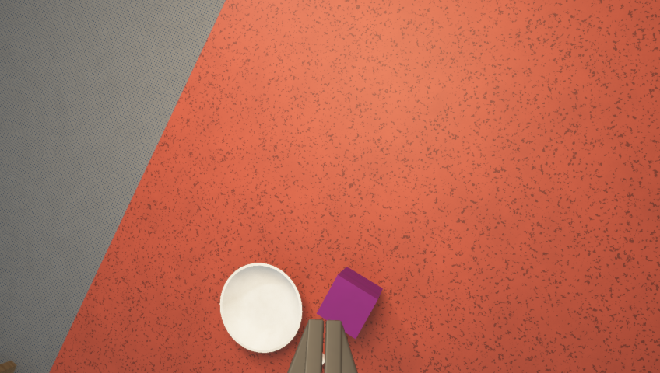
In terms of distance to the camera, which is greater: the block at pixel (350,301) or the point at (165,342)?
The point at (165,342).

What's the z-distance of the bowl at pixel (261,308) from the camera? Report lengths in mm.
465 mm.

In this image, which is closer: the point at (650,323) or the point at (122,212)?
The point at (650,323).

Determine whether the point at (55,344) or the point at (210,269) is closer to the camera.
The point at (210,269).

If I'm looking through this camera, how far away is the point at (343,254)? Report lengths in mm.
446 mm.

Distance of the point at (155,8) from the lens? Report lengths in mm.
1425 mm.

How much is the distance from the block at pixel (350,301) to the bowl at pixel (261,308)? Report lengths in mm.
134 mm.

